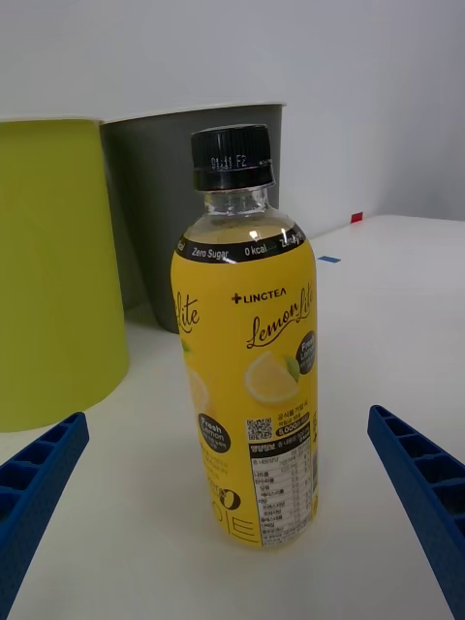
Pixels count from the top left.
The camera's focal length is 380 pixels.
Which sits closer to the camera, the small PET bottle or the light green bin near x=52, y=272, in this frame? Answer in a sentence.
The closer one is the small PET bottle.
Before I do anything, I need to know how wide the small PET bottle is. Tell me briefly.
Somewhere near 5.9 centimeters.
